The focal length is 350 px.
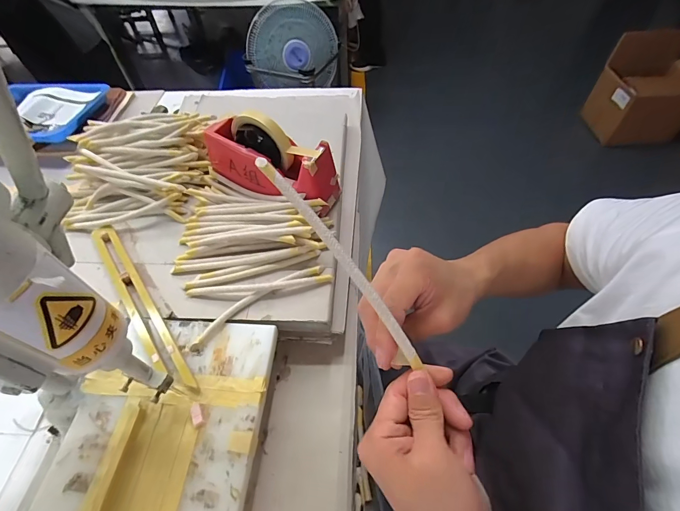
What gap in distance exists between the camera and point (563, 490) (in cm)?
25.5

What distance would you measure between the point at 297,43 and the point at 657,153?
69.93 inches

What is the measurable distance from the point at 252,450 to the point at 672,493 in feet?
1.053

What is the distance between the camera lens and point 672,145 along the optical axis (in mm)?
1666

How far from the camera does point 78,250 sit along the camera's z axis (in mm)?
516

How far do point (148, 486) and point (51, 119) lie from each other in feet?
2.504

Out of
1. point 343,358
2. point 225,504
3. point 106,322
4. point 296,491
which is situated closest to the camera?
point 106,322

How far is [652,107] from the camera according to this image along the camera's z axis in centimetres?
154.8

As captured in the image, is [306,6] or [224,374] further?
[306,6]

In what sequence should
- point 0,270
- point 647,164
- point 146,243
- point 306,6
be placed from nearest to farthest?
point 0,270 < point 146,243 < point 306,6 < point 647,164

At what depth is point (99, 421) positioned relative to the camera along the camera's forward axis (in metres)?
0.374

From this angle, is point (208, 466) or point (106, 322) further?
point (208, 466)

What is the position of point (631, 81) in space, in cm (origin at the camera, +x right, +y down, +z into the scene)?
(132.4, -78.8, 159.1)

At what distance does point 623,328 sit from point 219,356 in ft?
1.262

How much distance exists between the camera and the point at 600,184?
1898mm

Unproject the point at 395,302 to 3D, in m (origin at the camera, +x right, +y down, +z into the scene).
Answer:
(0.043, 0.036, 0.270)

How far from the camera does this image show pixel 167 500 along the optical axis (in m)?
0.329

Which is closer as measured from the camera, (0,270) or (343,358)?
(0,270)

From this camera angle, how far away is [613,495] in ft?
0.701

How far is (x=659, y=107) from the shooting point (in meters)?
1.546

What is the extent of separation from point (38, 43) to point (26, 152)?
178.4 cm

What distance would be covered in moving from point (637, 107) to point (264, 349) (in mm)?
1959

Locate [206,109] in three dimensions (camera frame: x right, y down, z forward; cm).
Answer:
(-29.7, -32.4, 77.8)
